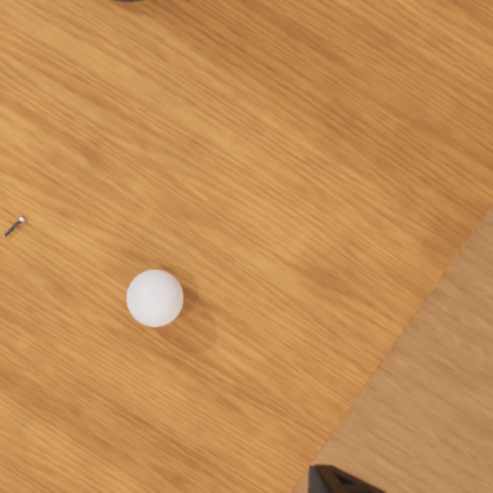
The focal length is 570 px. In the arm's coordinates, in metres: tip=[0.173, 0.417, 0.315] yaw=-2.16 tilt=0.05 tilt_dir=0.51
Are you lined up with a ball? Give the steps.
Ball: pixel (155, 298)
Spot straight below the gripper: (163, 291)
Gap right in the image ≈ -0.006 m
Gap up in the image ≈ -0.004 m
Image right, in the arm's axes = (cos(yaw), sin(yaw)) = (cos(-2.16), sin(-2.16)) = (-0.556, -0.831)
Image up, in the arm's axes = (-sin(yaw), cos(yaw)) = (0.831, -0.556)
Move = gap right * image right + gap up * image up = -0.006 * (-0.556, -0.831) + (-0.004) * (0.831, -0.556) = (0.000, 0.007) m
Target = tip + move = (0.173, 0.417) + (0.000, 0.007) = (0.173, 0.424) m
Distance to move = sqrt(0.000^2 + 0.007^2) = 0.007 m
Lined up (within 0.02 m)? 0.007 < 0.02, so yes
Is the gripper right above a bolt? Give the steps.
Bolt: pixel (16, 224)
Spot straight below the gripper: (163, 291)
Gap right in the image ≈ -0.111 m
Gap up in the image ≈ 0.044 m
Image right, in the arm's axes = (cos(yaw), sin(yaw)) = (cos(-2.16), sin(-2.16)) = (-0.556, -0.831)
Image up, in the arm's axes = (-sin(yaw), cos(yaw)) = (0.831, -0.556)
Move = gap right * image right + gap up * image up = -0.111 * (-0.556, -0.831) + 0.044 * (0.831, -0.556) = (0.098, 0.068) m
Target = tip + move = (0.173, 0.417) + (0.098, 0.068) = (0.271, 0.485) m
Distance to move = sqrt(0.098^2 + 0.068^2) = 0.119 m
Lined up (within 0.02 m)? 0.119 >= 0.02, so no
